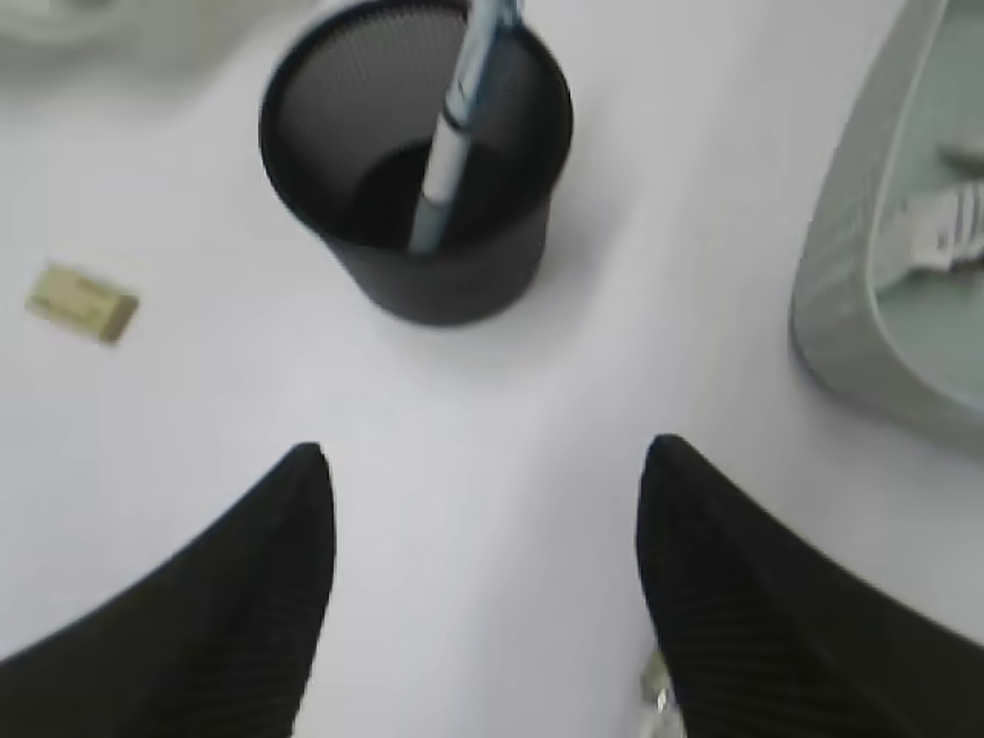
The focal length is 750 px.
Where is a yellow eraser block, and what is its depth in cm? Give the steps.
Position in the image: (89, 306)
Edges: (72, 327), (92, 279)
Size in the image = √((92 - 72)² + (327 - 279)²) = 52 px
Physical size ≈ 1.9 cm
Depth = focal length × physical size / size in the image = 750 × 1.9 / 52 = 27.4 cm
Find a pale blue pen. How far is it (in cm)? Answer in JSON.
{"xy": [438, 192], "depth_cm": 23.0}
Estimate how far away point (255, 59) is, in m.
0.303
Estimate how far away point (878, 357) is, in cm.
19.7
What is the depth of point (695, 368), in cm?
27.3
